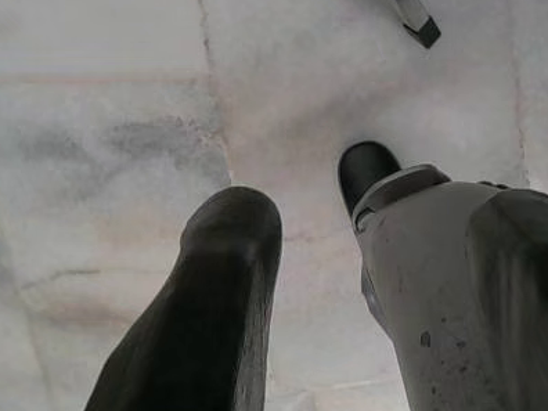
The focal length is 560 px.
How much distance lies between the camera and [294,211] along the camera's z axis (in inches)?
23.57

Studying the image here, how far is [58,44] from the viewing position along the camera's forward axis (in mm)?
594

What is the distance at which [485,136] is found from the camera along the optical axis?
559mm

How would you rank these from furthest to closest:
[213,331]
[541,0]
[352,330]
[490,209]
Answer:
1. [352,330]
2. [541,0]
3. [490,209]
4. [213,331]

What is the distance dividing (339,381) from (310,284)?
0.119 metres

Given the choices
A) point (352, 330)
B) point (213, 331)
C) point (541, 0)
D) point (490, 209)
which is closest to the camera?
point (213, 331)

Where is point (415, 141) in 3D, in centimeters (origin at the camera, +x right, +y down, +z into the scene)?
(14.8, -6.6, 56.8)

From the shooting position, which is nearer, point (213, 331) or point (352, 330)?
point (213, 331)

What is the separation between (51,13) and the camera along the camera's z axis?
0.588 metres

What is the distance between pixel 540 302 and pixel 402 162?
517 millimetres

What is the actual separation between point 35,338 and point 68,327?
0.140 feet

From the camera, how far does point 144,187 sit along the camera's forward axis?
24.19 inches

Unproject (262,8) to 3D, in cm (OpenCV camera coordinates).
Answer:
(-1.1, -19.7, 55.9)

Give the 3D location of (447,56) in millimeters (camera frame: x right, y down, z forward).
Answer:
(176, -151, 547)

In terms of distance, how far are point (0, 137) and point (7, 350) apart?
246mm

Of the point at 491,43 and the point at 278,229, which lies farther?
the point at 491,43

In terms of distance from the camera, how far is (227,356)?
0.202 feet

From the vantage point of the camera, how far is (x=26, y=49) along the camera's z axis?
599mm

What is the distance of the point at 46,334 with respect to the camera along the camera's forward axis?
66.4 cm

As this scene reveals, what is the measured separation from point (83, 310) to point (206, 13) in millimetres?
356

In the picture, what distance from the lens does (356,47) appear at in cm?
55.6

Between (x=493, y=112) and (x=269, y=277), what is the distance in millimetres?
528

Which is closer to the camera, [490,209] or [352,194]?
[490,209]
